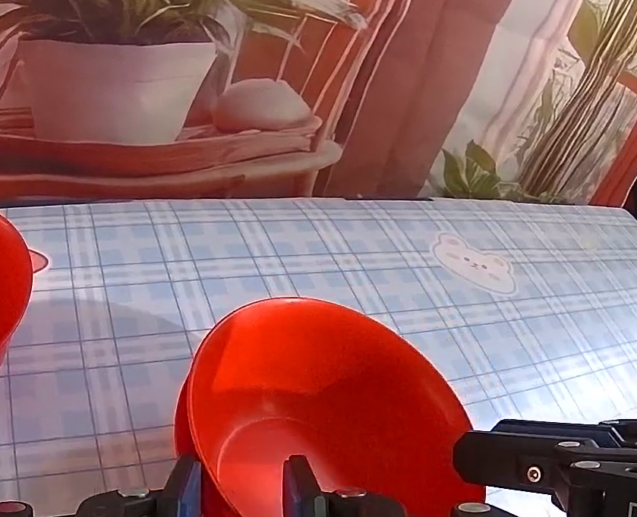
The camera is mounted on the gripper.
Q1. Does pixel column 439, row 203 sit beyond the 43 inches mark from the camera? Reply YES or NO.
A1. NO.

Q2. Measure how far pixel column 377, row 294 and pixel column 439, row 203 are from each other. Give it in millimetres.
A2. 149 millimetres.

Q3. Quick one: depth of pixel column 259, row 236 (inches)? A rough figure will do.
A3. 14 inches.

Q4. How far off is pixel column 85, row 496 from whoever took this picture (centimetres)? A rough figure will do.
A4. 19 centimetres.

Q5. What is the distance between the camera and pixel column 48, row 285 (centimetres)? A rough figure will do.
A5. 27 centimetres.

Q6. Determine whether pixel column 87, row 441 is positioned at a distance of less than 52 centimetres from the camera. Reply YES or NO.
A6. YES.

